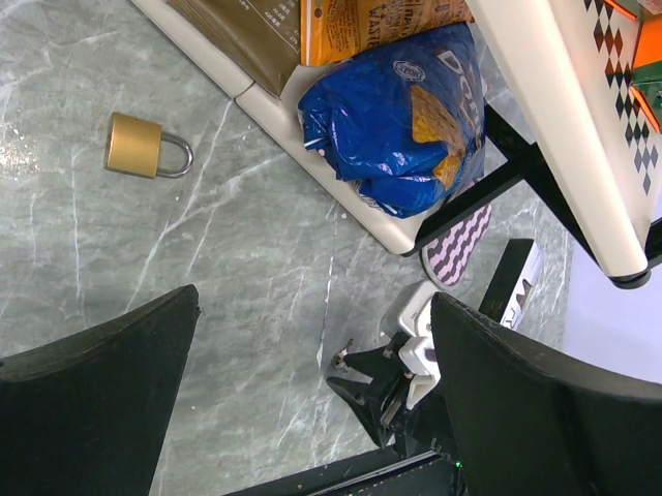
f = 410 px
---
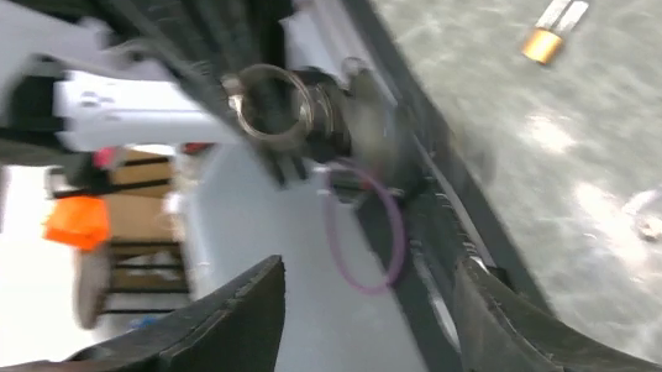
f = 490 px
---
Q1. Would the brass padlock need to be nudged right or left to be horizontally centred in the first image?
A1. right

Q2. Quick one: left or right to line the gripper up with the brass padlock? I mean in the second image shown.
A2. right

